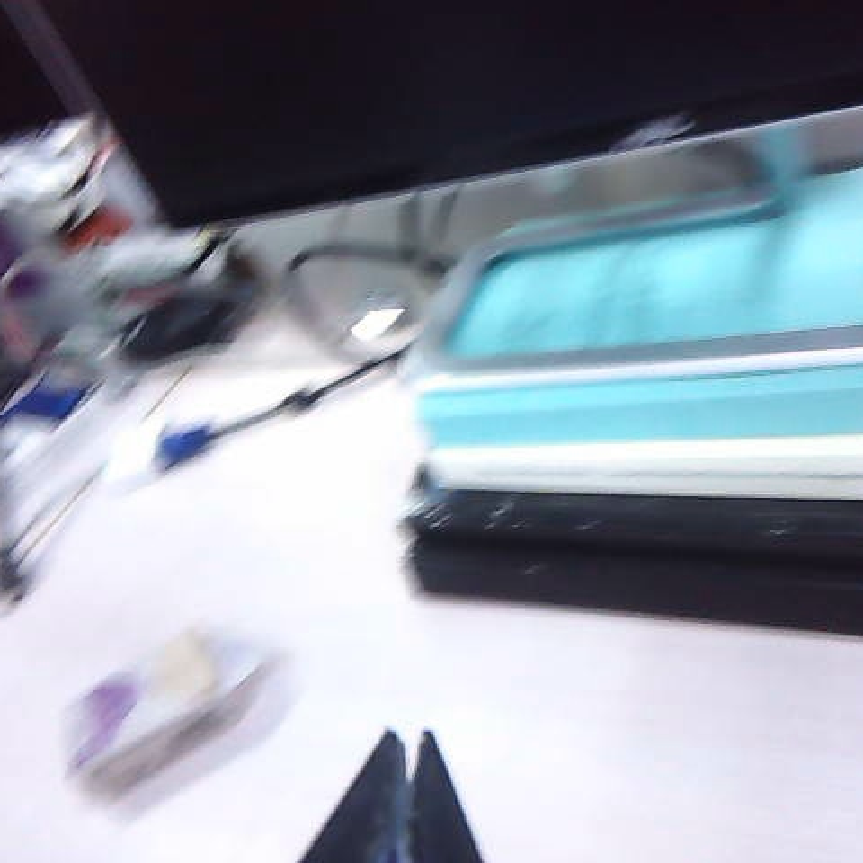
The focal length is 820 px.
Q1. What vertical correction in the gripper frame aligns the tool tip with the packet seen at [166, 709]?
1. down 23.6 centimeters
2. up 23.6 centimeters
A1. 1. down 23.6 centimeters

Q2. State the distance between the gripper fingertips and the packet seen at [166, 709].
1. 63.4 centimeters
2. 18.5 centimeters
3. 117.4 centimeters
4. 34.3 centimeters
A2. 4. 34.3 centimeters

